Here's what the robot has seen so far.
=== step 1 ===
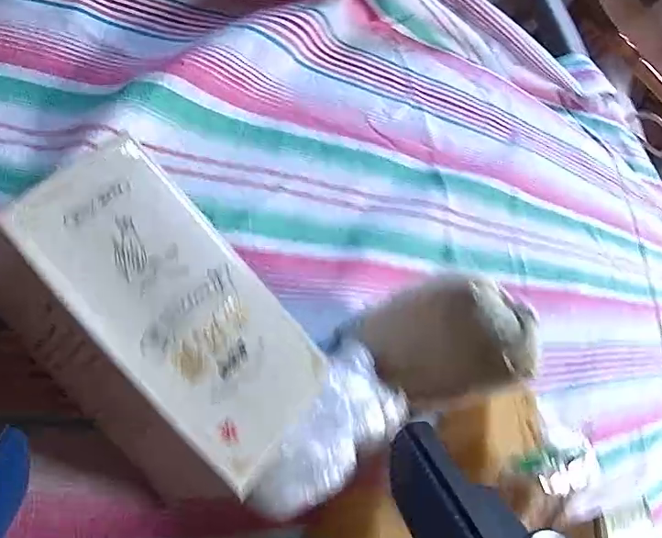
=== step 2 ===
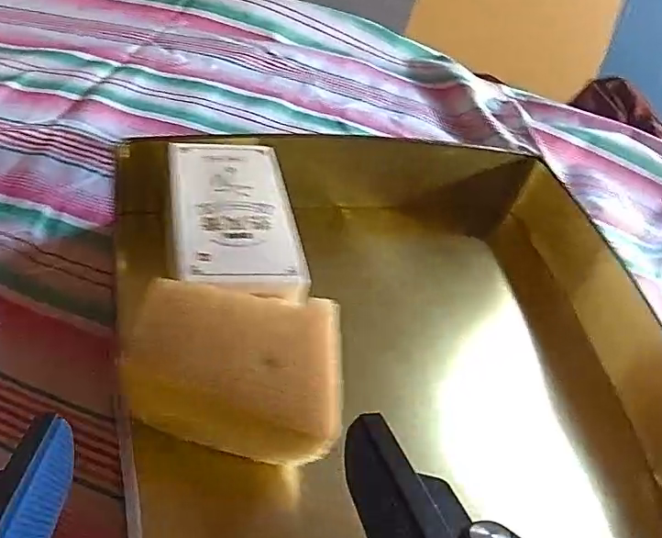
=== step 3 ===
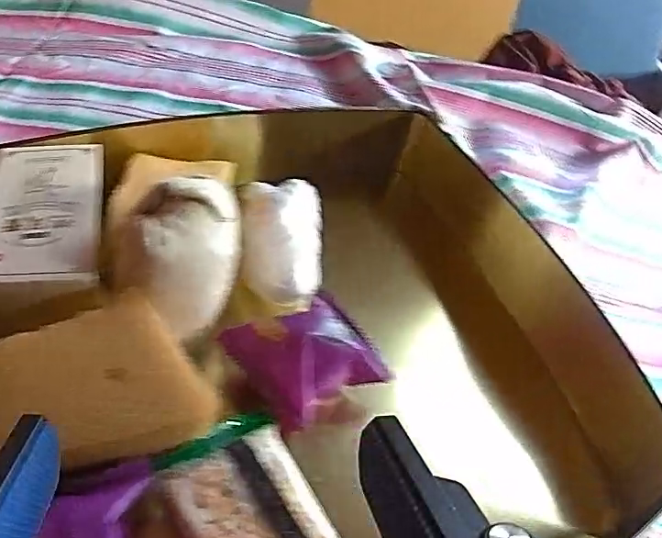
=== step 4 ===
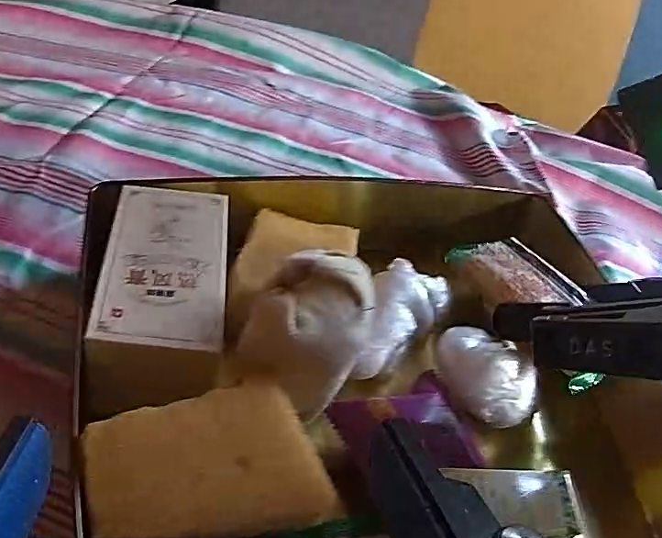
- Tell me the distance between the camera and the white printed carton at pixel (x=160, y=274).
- It's 216 millimetres away.
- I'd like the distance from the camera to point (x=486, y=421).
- Point (x=486, y=421) sits about 258 millimetres away.
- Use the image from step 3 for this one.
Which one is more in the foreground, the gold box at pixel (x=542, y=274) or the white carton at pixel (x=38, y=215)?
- The white carton, it seems.
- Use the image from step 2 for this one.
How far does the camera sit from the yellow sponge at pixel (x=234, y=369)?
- Close to 186 millimetres.
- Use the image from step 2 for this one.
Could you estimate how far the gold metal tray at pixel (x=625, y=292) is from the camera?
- Somewhere near 294 millimetres.
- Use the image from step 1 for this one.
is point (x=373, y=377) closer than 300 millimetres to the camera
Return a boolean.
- True
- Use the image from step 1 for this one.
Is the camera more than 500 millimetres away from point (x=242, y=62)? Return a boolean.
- False
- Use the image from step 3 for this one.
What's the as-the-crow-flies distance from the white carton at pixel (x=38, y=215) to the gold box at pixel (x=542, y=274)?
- Roughly 249 millimetres.
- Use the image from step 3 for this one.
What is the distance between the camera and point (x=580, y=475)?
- Looks like 253 millimetres.
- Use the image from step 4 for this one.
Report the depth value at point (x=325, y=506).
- Around 176 millimetres.
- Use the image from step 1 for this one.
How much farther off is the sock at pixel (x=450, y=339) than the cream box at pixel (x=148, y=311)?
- Estimated 62 millimetres.
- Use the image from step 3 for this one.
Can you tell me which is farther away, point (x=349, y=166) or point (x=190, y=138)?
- My answer is point (x=349, y=166).
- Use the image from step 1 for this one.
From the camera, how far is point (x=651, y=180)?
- Roughly 652 millimetres from the viewpoint.
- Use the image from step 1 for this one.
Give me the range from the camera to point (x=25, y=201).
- Approximately 125 millimetres.
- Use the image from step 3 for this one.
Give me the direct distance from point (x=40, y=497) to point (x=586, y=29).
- I get 1160 millimetres.
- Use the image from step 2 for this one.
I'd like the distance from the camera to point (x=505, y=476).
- Looks like 247 millimetres.
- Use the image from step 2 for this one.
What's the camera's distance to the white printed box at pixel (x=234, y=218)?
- The white printed box at pixel (x=234, y=218) sits about 238 millimetres away.
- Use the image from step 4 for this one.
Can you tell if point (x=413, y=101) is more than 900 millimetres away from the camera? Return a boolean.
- False
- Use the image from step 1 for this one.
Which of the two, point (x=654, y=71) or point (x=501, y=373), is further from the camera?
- I think point (x=654, y=71).
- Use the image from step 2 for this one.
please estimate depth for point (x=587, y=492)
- Approximately 252 millimetres.
